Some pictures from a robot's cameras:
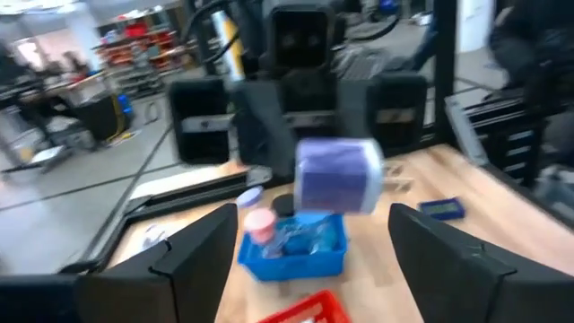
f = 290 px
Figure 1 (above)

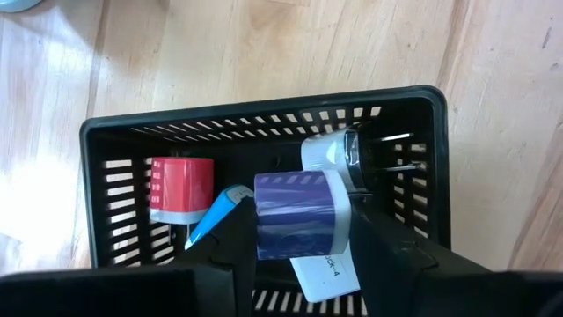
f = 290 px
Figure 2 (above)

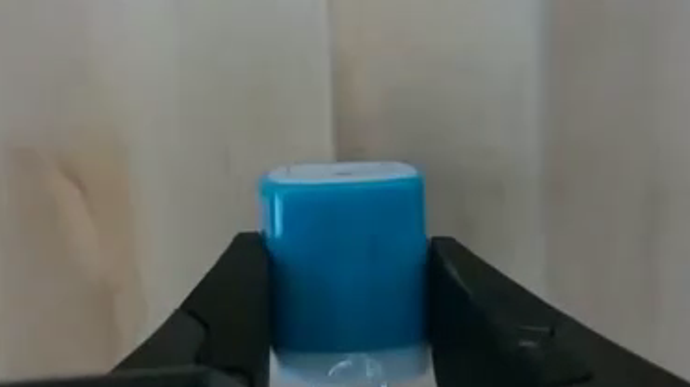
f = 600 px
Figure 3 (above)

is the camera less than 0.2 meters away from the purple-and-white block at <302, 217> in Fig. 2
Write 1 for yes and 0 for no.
1

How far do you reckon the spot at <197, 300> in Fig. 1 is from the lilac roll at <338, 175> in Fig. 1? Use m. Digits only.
0.07

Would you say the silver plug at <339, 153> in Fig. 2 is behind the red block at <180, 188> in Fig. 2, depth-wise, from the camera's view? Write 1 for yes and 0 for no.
0

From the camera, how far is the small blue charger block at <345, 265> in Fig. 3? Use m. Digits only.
0.09

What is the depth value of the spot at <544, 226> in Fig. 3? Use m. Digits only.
0.14

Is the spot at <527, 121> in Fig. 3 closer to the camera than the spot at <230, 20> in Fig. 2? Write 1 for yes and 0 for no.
1

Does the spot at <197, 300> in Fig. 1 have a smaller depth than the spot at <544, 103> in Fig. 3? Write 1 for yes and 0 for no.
1

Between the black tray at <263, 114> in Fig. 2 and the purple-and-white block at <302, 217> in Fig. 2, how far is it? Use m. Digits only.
0.04

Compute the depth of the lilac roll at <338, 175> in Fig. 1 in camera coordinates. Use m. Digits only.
0.12

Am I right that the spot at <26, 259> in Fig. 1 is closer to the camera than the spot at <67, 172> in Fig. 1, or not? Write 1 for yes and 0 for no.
1

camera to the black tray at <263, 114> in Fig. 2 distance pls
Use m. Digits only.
0.11

